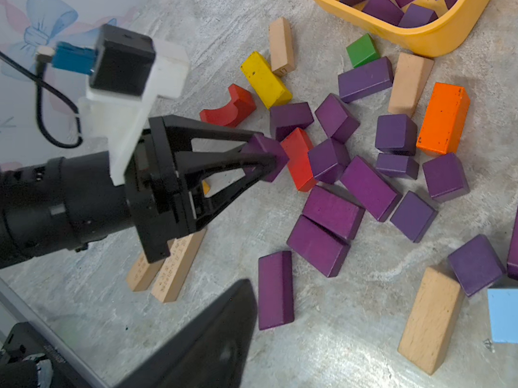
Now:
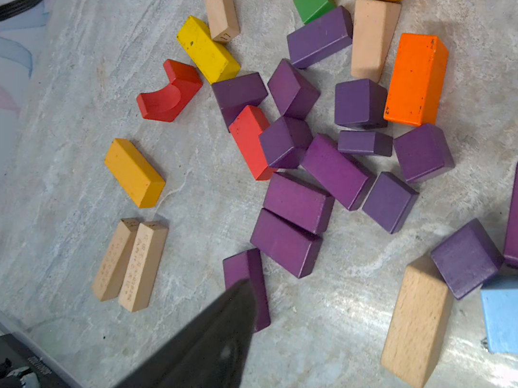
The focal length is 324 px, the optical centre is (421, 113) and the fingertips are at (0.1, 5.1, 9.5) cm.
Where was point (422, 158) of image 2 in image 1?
[446, 179]
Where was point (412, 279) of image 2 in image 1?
[431, 278]
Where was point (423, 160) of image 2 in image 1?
[447, 180]
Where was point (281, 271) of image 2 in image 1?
[310, 272]
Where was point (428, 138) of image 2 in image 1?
[451, 165]
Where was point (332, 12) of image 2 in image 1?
[377, 60]
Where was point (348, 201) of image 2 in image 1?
[378, 213]
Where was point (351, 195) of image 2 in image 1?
[381, 208]
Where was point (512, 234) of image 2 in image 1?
[515, 248]
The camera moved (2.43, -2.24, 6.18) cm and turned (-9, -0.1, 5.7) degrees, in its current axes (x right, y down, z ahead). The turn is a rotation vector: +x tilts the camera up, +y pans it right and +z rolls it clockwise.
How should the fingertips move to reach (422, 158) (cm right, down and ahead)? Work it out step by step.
In image 1: (446, 179)
Lens distortion: small, but non-square pixels can throw off triangulation
Estimated depth ≈ 22.4 cm
Right of the camera ≈ 0.1 cm
Down from the camera ≈ 2.9 cm
Offset = (right, down, depth) - fingertips = (0.1, 2.9, 22.4) - (0.1, 5.1, 9.5) = (0.0, -2.2, 12.9) cm
Would closing now pinch that exact spot? no
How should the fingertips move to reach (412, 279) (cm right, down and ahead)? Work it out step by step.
In image 1: (431, 278)
Lens distortion: small
With the camera's turn undone = (431, 278) rotated by (9, 0.1, -5.7) degrees = (444, 217)
Parallax in y = 217 - 279 = -62 px
Pixels from centre = 217 - 113 = 104 px
Depth = (focal length * move down - pixels from centre * move ahead) / parallax = (324 * (-2.24) - 104 * 6.18) / (-62) = (-725.76 - 642.72) / (-62) = -1368.48 / (-62) = 22.1 cm
Right of the camera ≈ -0.5 cm
Down from the camera ≈ 10.6 cm
Offset = (right, down, depth) - fingertips = (-0.5, 10.6, 22.1) - (0.1, 5.1, 9.5) = (-0.6, 5.5, 12.6) cm
Would closing now pinch that exact spot? no
